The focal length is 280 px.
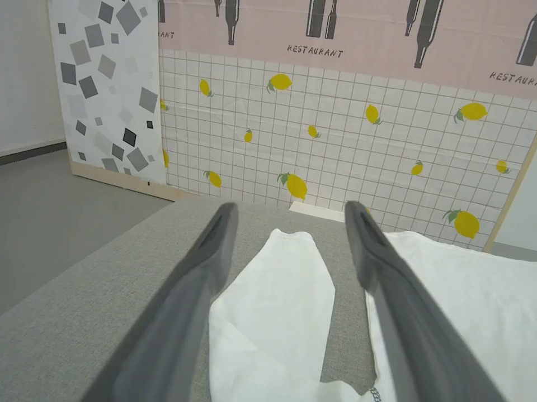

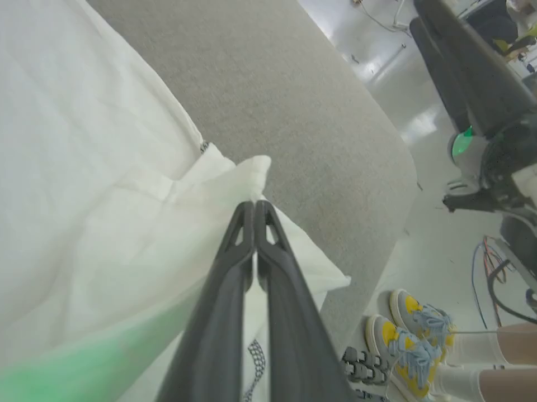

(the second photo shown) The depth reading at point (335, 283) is nine inches.
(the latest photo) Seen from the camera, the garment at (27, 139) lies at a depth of five inches.
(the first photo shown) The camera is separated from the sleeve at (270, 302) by twelve inches.
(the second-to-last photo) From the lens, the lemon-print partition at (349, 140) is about thirty-six inches away.
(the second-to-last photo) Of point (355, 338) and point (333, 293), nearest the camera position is point (355, 338).
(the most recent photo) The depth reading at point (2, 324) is four inches.
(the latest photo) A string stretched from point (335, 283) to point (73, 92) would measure nine inches.
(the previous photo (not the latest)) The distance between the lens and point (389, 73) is thirty-two inches.
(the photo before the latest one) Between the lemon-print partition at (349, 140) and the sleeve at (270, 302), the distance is twenty-nine inches.
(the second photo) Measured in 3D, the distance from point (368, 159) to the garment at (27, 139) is fourteen inches.
